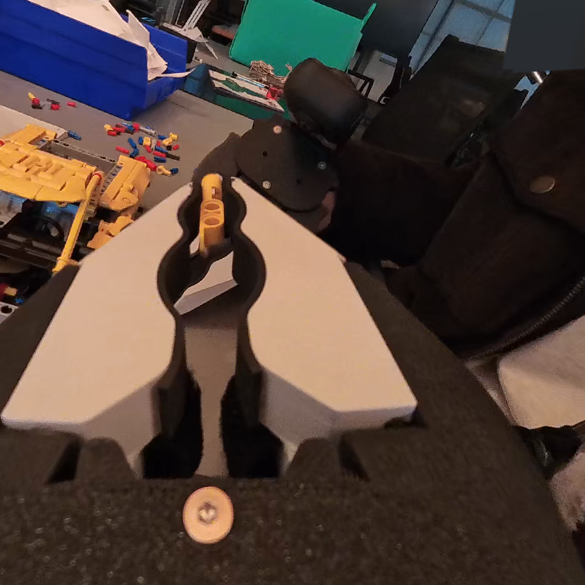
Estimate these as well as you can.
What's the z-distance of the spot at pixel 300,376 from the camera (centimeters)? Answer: 7.5
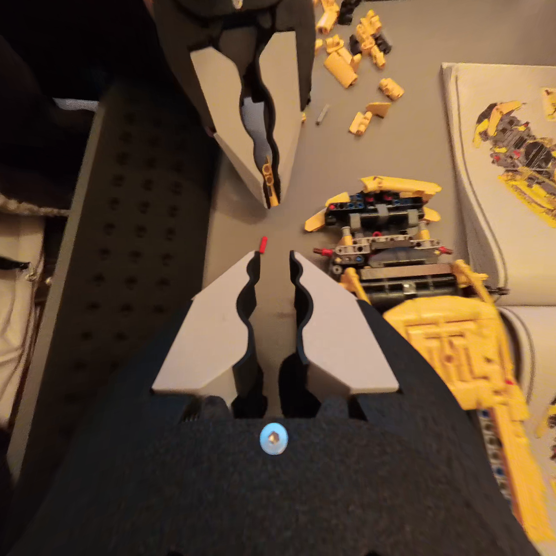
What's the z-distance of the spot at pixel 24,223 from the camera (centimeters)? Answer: 22.1
